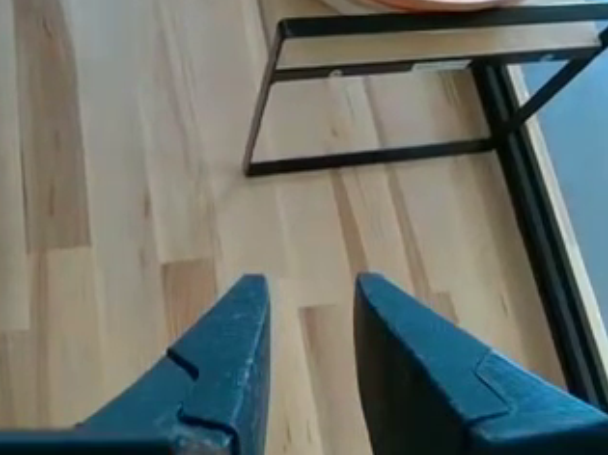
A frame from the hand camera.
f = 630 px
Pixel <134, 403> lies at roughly 6 cm from the camera.
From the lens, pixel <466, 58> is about 35 cm away.
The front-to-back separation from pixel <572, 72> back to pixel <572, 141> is 114 cm.
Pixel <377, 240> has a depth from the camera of 47 cm.
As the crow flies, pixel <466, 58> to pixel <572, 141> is 132 cm.
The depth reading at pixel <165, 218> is 44 cm.
